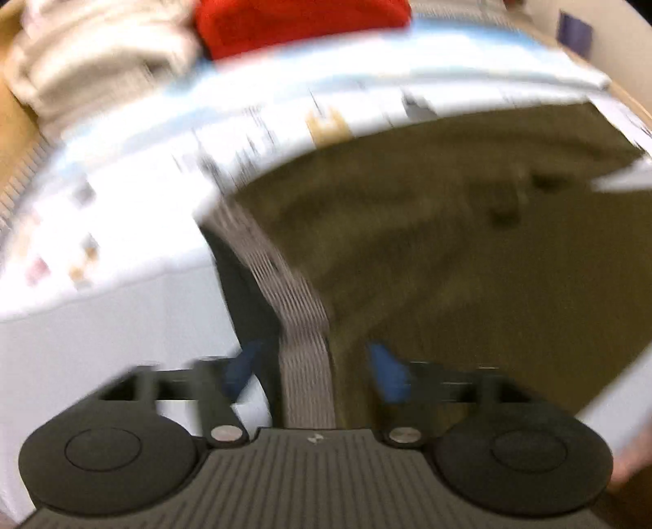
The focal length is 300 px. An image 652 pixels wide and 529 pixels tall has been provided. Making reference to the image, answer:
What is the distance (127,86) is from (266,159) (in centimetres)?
60.0

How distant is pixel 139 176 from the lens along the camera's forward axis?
41.6 cm

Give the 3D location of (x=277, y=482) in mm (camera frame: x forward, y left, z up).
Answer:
(46, 8, -40)

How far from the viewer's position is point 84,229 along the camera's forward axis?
0.37 metres

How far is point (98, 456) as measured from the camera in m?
0.04

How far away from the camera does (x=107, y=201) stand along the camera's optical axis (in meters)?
0.40

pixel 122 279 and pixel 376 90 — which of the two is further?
pixel 376 90

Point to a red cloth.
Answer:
[301,20]

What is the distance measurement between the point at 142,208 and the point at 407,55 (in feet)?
2.19

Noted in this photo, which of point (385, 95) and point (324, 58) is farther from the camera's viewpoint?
point (324, 58)

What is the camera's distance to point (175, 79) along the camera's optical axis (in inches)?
24.27

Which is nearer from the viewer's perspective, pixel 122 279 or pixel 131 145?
pixel 122 279

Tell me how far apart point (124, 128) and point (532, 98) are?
92.1 centimetres

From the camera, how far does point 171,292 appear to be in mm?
301

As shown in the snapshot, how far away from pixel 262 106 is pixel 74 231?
1.277 feet

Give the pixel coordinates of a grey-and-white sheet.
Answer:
[102,318]

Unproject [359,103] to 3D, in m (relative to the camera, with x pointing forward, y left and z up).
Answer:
(0.470, -0.070, 0.290)

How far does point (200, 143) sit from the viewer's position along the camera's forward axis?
1.444 ft

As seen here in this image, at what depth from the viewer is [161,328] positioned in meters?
0.28
